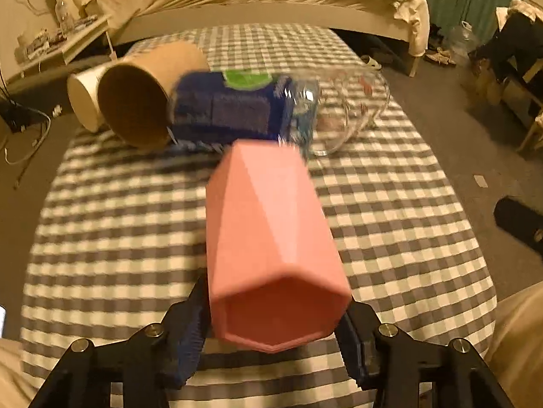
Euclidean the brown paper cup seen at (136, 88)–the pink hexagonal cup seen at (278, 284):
9.3 inches.
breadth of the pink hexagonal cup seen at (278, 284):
1.9 inches.
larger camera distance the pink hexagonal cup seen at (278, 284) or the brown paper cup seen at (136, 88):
The brown paper cup.
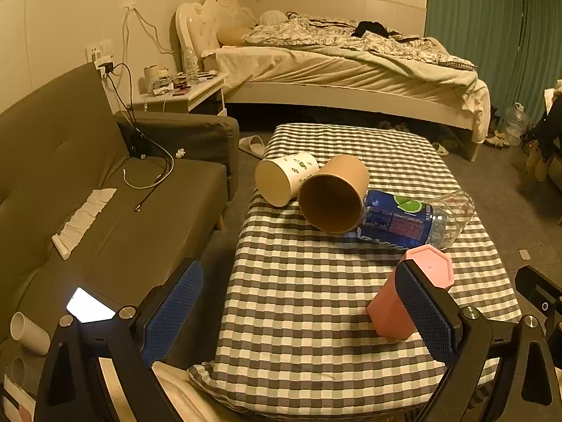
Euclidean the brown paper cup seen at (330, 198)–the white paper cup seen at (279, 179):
3.2 inches.
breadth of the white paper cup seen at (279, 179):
2.1 inches.
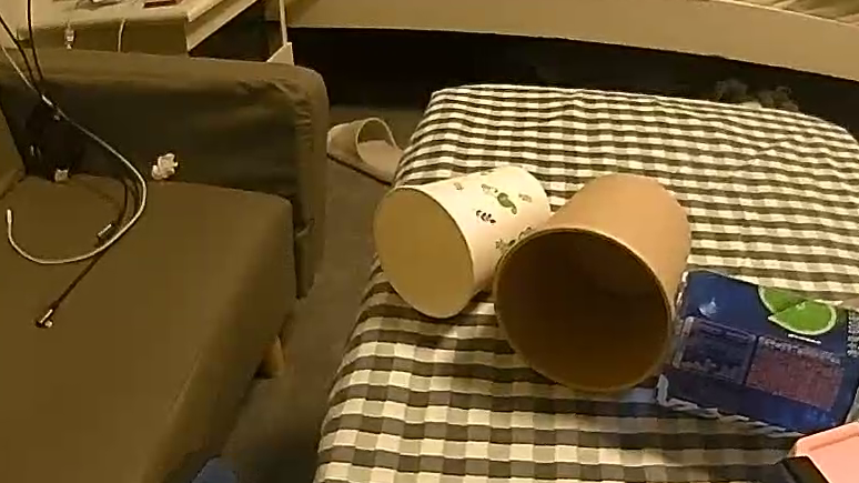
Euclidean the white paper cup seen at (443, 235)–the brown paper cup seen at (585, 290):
3.2 inches.
